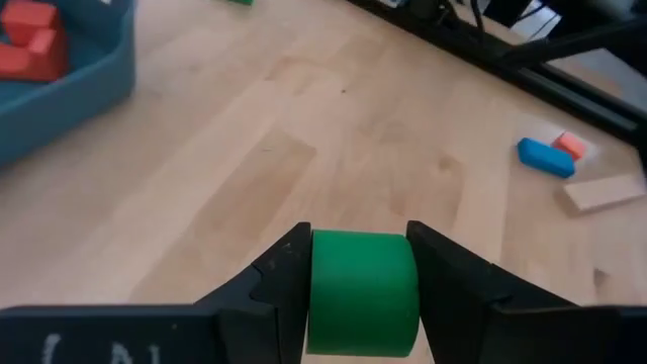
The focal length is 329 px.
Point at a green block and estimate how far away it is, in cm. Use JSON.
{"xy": [361, 291], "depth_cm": 8.1}
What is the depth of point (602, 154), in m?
0.42
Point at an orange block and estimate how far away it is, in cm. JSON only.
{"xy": [572, 145], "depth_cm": 38.8}
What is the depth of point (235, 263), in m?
0.22
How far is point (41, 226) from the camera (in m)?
0.20
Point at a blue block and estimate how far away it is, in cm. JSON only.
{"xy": [547, 158], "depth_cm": 36.0}
